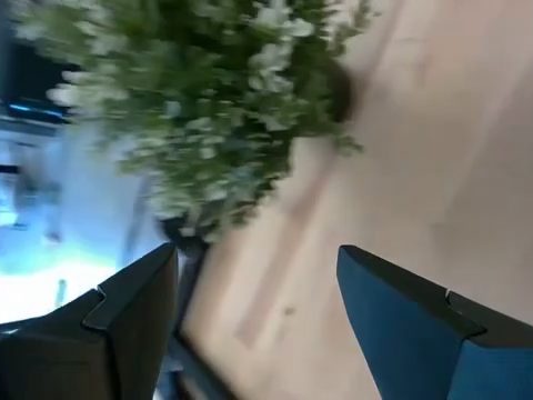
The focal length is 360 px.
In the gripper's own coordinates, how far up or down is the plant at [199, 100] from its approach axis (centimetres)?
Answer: 4.4 centimetres up.
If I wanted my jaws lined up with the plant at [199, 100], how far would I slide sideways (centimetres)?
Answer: 2.1 centimetres to the left.
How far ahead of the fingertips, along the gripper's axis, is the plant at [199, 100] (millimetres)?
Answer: 63 millimetres.
